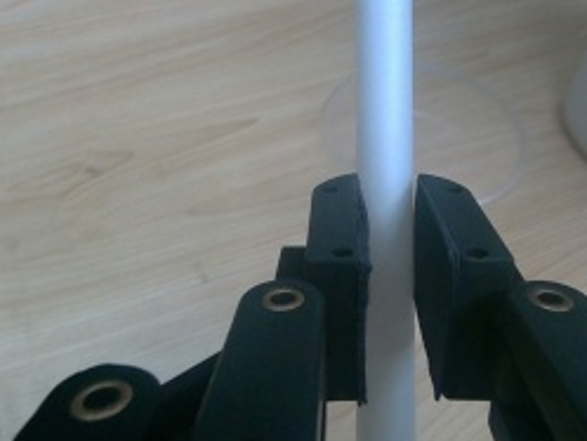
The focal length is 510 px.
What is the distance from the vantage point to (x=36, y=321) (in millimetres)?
227

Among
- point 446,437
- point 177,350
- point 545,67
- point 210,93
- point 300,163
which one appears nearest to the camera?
point 446,437

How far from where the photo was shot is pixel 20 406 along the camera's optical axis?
0.21 m

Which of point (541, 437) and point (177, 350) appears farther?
point (177, 350)

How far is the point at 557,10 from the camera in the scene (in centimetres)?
38.4

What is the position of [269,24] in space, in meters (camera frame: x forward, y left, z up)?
(0.358, 0.016, 0.138)

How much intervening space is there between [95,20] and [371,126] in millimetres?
320

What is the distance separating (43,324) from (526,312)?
0.21 meters

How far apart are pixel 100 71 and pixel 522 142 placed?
0.862ft

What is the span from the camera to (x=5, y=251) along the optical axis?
0.25 m

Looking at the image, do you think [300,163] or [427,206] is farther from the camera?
[300,163]

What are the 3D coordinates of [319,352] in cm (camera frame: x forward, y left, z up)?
(6.4, -0.3, -1.6)

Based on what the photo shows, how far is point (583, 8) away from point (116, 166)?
1.233ft

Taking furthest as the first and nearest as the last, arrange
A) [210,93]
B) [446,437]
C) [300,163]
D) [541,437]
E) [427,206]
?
1. [210,93]
2. [300,163]
3. [446,437]
4. [427,206]
5. [541,437]

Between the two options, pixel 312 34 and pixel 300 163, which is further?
pixel 312 34

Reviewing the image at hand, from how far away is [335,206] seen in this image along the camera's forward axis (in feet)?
0.31

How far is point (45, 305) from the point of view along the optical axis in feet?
0.76

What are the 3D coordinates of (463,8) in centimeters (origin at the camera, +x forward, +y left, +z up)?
(38.0, -13.2, 16.5)

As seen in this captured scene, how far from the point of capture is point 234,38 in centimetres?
34.7

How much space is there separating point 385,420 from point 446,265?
37mm

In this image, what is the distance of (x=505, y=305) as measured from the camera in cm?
7.2

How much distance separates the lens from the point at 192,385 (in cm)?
7.0
